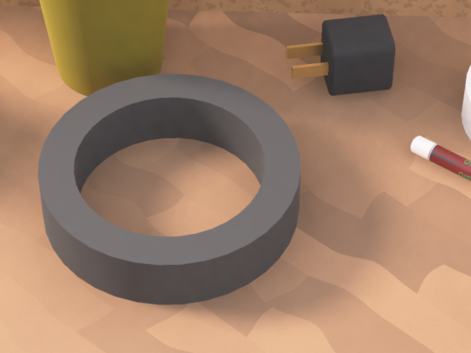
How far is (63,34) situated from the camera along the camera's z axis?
0.70 meters

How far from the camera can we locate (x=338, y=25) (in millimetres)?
719

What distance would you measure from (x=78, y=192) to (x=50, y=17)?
86mm

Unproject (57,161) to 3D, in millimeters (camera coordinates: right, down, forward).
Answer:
(-71, -6, 670)

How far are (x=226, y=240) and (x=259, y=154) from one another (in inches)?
2.14

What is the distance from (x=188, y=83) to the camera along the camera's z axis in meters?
0.70

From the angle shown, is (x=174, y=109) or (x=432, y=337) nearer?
(x=432, y=337)

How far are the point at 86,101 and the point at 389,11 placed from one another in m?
0.15

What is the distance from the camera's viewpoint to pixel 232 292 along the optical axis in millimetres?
655

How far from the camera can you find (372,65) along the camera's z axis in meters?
0.72

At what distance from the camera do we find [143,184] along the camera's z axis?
0.69 meters

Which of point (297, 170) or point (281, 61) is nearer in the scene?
point (297, 170)

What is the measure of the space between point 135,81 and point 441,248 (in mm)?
144

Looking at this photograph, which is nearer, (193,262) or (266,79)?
(193,262)

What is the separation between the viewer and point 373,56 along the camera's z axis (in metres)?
0.71

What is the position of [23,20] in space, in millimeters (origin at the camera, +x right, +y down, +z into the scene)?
(-96, -70, 763)

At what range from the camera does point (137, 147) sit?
70.9 centimetres
